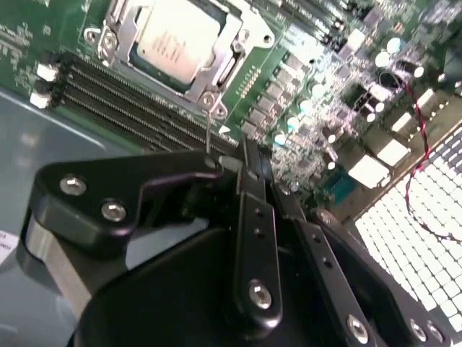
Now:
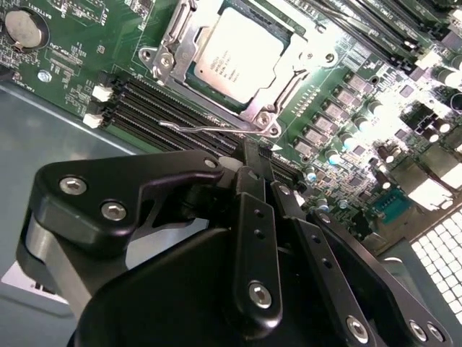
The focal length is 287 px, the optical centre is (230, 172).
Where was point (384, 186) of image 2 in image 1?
[329, 167]
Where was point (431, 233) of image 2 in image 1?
[371, 209]
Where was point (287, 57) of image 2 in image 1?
[224, 37]
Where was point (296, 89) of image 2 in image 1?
[237, 69]
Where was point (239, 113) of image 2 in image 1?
[184, 94]
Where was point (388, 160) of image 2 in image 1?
[330, 140]
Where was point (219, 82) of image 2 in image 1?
[161, 63]
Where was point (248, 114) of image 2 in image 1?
[192, 94]
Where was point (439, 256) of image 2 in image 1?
[377, 230]
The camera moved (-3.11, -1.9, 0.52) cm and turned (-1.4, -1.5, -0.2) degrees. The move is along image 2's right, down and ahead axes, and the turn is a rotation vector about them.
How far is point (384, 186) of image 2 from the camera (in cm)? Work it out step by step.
In image 1: (329, 167)
Lens distortion: small
Without the rotation = (329, 167) rotated by (1.4, 1.5, 0.2) degrees = (338, 160)
Disparity in x = 338 - 384 = -46 px
Pixels from centre = 338 - 230 = 108 px
Depth = (focal length * move right - pixels from centre * move ahead) / disparity = (287 * (-3.11) - 108 * 0.52) / (-46) = (-892.57 - 56.16) / (-46) = -948.73 / (-46) = 20.6 cm
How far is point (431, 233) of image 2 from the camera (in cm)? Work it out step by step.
In image 1: (371, 209)
Lens distortion: small
Without the rotation = (371, 209) rotated by (1.4, 1.5, 0.2) degrees = (380, 203)
Disparity in x = 380 - 431 = -51 px
Pixels from centre = 380 - 230 = 150 px
Depth = (focal length * move right - pixels from centre * move ahead) / disparity = (287 * (-3.11) - 150 * 0.52) / (-51) = (-892.57 - 78) / (-51) = -970.57 / (-51) = 19.0 cm
